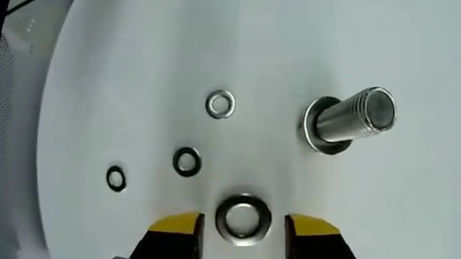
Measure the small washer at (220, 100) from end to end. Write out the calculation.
Physical span ≈ 1.9 cm
Edges: (220, 89), (220, 118)
Span in the image = 118 - 89 = 29 px
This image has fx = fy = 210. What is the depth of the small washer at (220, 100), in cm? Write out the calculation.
Distance from the camera = focal length × physical span / span in the image = 210 × 1.9 / 29 = 13.8 cm
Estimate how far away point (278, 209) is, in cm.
12.5
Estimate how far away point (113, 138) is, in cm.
13.4
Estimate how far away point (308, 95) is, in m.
0.13
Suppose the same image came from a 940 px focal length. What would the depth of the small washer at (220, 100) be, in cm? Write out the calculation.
Distance from the camera = focal length × physical span / span in the image = 940 × 1.9 / 29 = 61.6 cm
